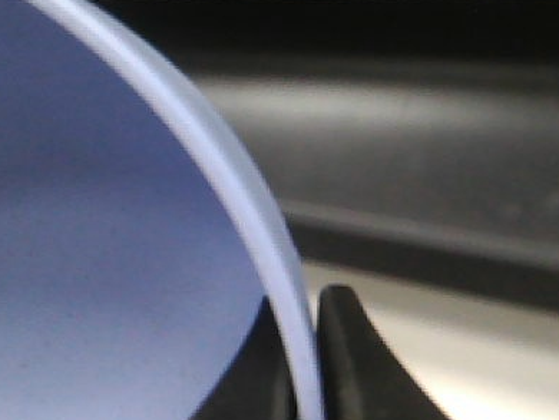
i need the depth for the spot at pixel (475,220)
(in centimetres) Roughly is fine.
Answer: 31 cm
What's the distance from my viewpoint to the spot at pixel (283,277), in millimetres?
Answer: 90 mm
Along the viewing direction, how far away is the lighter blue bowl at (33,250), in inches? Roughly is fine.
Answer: 6 in
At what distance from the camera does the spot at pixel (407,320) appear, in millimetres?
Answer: 381 mm
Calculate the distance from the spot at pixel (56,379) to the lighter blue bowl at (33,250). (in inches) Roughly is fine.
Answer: 1 in
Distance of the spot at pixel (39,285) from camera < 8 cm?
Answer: no
